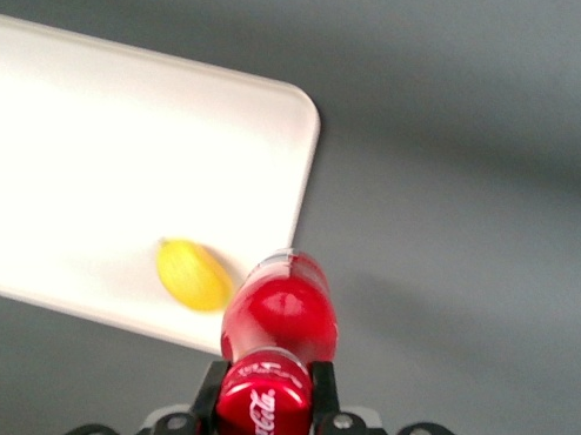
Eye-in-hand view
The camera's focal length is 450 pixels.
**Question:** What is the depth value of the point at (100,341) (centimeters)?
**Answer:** 45.1 cm or so.

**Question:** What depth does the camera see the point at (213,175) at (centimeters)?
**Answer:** Its depth is about 43.7 cm.

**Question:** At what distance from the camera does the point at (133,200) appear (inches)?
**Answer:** It's 17.4 in away.

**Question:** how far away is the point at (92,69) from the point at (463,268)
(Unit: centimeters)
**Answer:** The distance is about 40.5 cm.

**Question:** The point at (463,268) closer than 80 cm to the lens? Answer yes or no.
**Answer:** Yes

